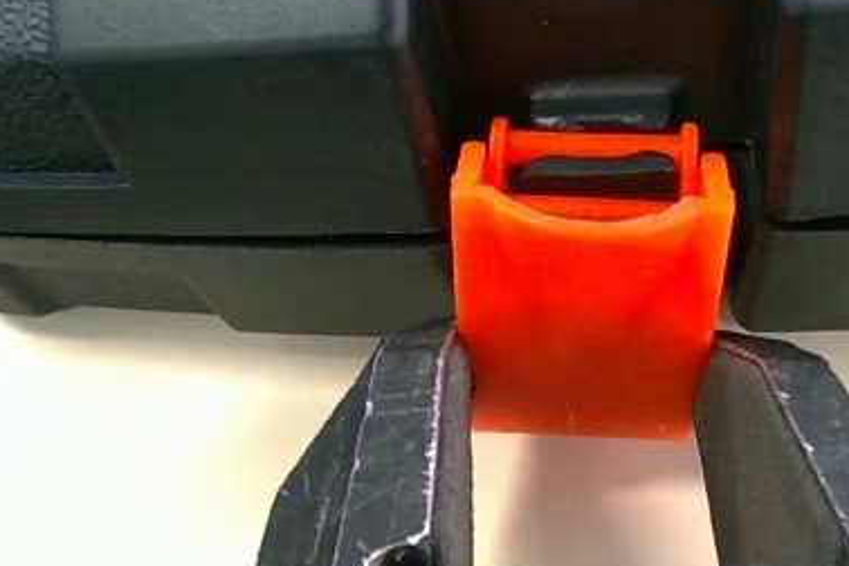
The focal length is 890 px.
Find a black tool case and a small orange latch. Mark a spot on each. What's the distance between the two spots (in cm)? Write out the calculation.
Black tool case: pixel (162, 48), depth ≈ 8.4 cm
Small orange latch: pixel (587, 295), depth ≈ 9.1 cm
Offset in the image plane ≈ 4.7 cm
Depth offset = 9.1 − 8.4 = 0.7 cm
Distance = √(offset in the image plane² + depth offset²) = √(4.7² + 0.7²) = 4.8 cm
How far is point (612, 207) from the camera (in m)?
0.089
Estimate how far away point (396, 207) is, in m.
0.095
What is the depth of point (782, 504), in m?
0.072
